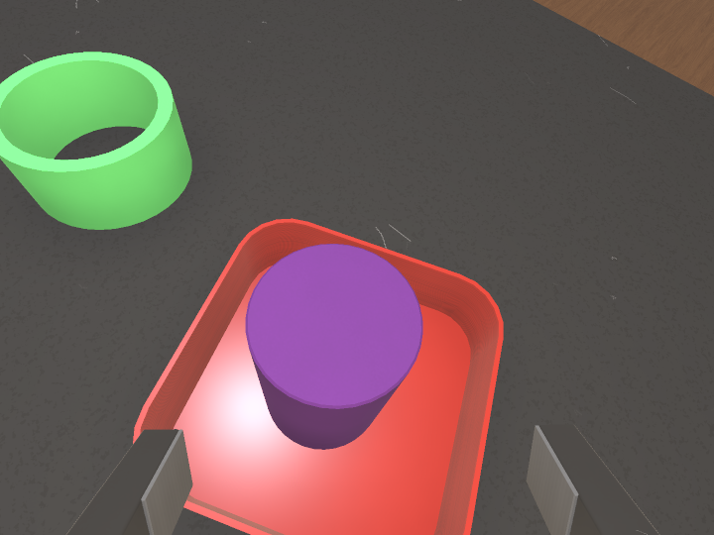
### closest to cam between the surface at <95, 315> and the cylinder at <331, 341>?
the cylinder at <331, 341>

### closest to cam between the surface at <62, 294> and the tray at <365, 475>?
the tray at <365, 475>

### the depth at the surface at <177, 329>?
It's roughly 22.2 cm from the lens.

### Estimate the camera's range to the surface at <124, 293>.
Maybe 22.9 cm.

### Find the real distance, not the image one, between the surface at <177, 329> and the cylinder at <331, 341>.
Roughly 12.4 cm.

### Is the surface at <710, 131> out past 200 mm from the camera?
yes

